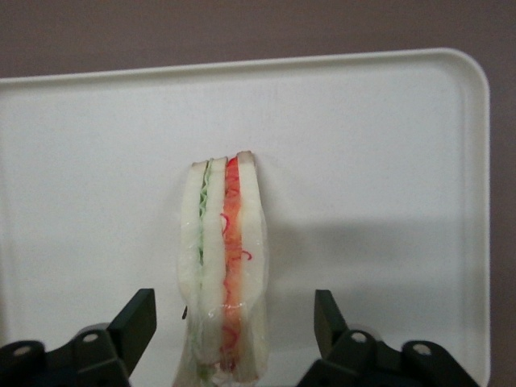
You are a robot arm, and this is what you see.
[request] lateral delta fingertips to the sandwich
Answer in cm. Format: JSON Positive means right.
[reply] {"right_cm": -0.8}
[request] Is moving up or moving down in the wrist cam view what aims the gripper at the sandwich? Format: JSON
[reply] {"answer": "up"}
